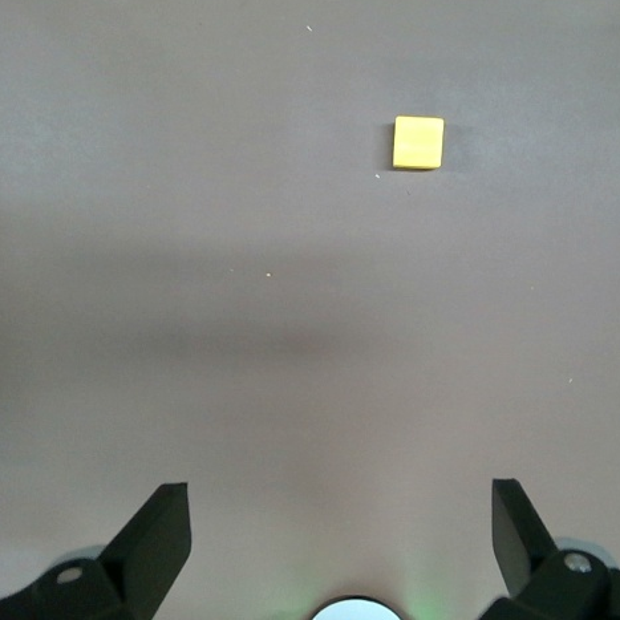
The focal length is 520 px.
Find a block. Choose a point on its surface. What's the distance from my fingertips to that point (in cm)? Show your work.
Where the fingertips would meet: at (341, 490), depth ≈ 16.4 cm
Block: at (418, 142), depth ≈ 52.9 cm
Forward = object depth - fingertip depth = 52.9 - 16.4 = 36.5 cm
Right of the fingertips ≈ 5.6 cm
Down from the fingertips ≈ -22.5 cm
Straight-line distance = √(forward² + right² + down²) = √(36.5² + 5.6² + (-22.5)²) = 43.2 cm
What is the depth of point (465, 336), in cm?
62.1
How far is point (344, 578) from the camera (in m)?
0.697
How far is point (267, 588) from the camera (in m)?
0.704
